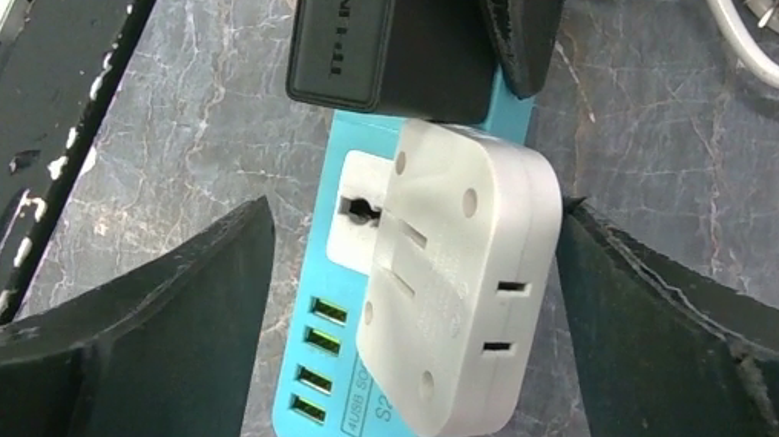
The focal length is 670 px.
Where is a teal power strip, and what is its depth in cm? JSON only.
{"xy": [339, 427], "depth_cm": 18.7}
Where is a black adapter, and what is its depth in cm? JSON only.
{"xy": [393, 55], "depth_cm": 13.3}
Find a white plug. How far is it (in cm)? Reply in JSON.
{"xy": [470, 220], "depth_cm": 13.5}
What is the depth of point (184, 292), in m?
0.093
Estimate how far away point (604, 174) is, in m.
0.233
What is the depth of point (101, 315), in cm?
8.3
